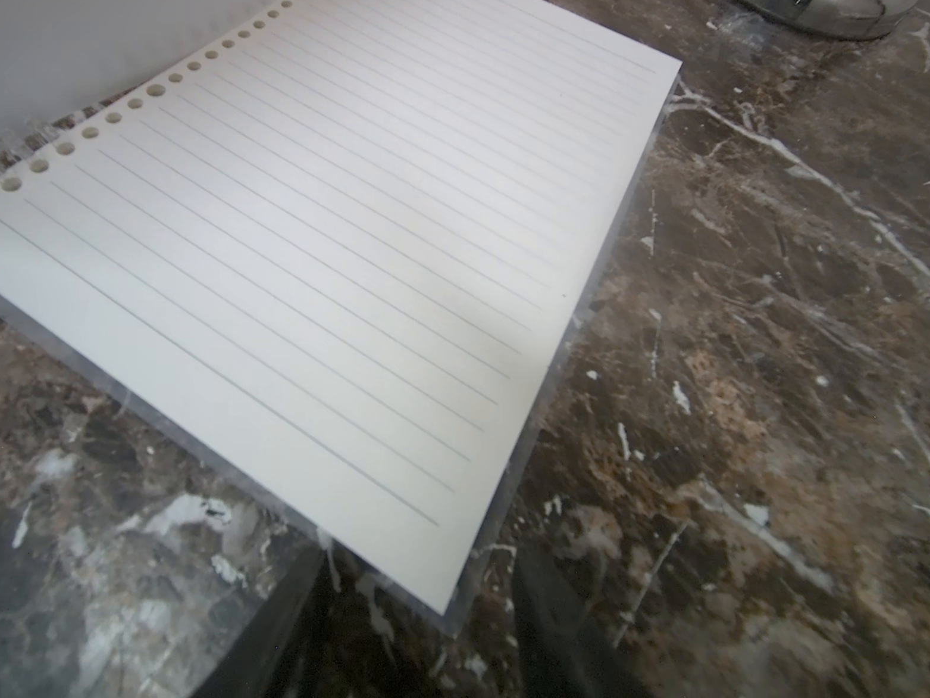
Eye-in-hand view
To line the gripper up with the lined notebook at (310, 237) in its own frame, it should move 3.8 centimetres to the left and 5.6 centimetres up.
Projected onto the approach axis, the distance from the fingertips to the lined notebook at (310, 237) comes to 7.1 centimetres.
